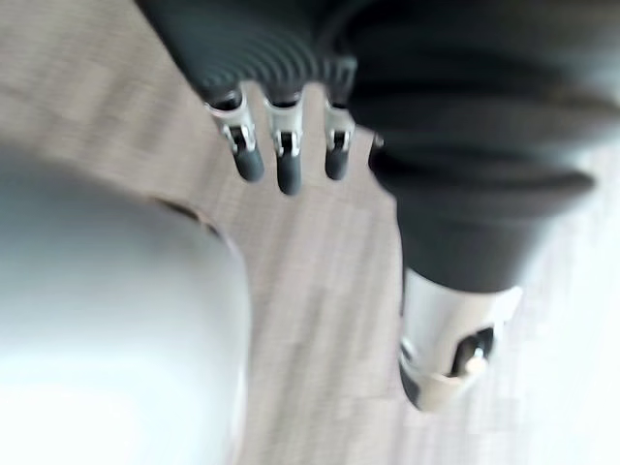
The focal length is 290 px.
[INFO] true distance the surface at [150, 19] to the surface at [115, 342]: 4 in.
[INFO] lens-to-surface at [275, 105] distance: 6 in.
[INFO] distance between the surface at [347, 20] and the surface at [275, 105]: 3 in.
